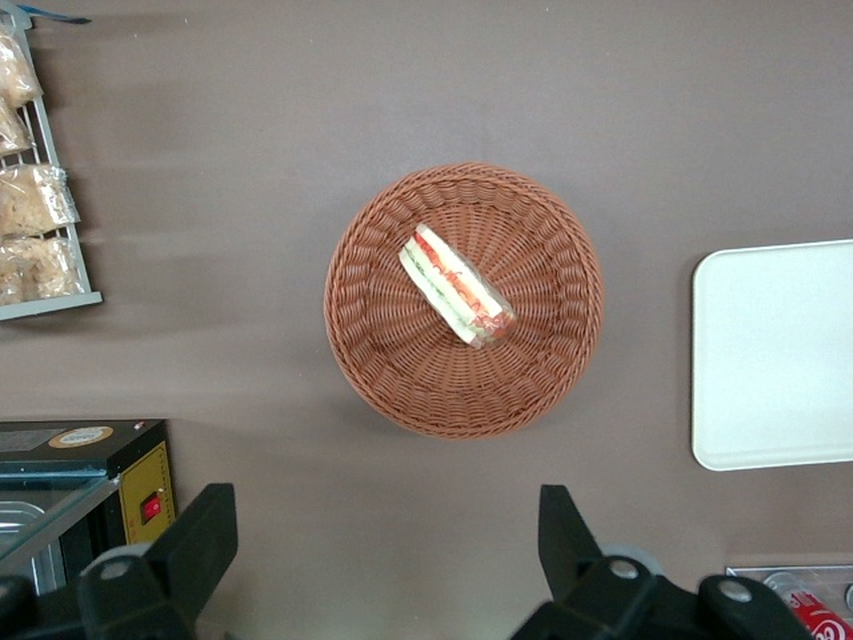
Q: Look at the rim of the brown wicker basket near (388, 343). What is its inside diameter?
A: Roughly 10.8 in
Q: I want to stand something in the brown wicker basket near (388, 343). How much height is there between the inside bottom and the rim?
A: Roughly 1.9 in
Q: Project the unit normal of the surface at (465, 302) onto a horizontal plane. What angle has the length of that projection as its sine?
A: Roughly 39°
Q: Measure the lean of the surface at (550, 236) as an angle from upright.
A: Roughly 33°
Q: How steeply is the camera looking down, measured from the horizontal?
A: Roughly 81°
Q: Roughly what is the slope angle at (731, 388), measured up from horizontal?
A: Roughly 0°
